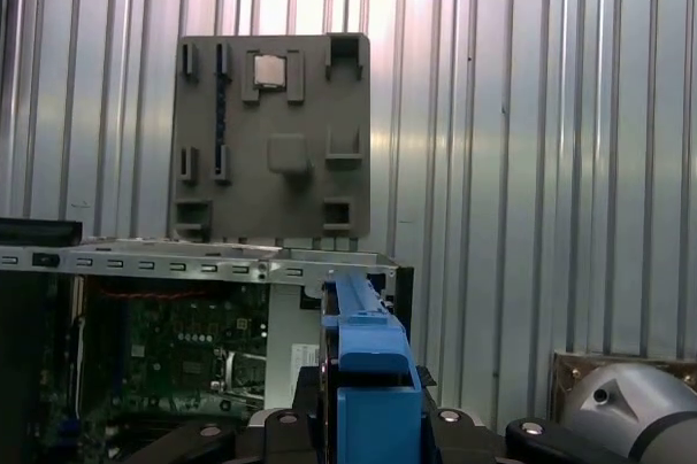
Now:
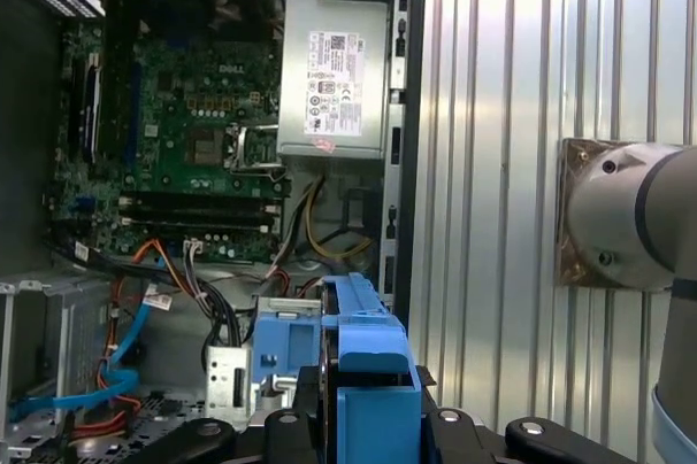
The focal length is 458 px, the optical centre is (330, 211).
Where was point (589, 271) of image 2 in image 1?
out of view
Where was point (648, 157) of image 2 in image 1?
[640, 412]
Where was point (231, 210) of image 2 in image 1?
hidden
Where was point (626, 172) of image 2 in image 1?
[617, 419]
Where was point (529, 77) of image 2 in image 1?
[521, 288]
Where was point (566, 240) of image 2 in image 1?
hidden
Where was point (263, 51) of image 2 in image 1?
hidden
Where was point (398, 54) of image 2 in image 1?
hidden
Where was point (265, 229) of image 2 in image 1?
hidden
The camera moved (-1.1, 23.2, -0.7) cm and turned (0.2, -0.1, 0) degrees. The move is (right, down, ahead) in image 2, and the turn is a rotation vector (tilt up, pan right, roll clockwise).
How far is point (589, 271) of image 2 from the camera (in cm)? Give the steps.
Same point in image 1: out of view, so can't triangulate
Depth by eye ≈ 47.7 cm
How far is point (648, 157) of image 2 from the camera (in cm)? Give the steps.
Same point in image 1: (640, 412)
Lens distortion: small
Corrected for the turn = (640, 412) rotated by (-0.2, 0.1, 0) degrees = (642, 414)
Shift in y = 414 - 157 = 257 px
Pixels from centre = 414 - 211 = 203 px
Depth = (focal length × move down - pixels from centre × move ahead) / shift = (458 × 23.2 - 203 × (-0.7)) / 257 = (10625.6 - (-142.1)) / 257 = 10767.7 / 257 = 41.9 cm
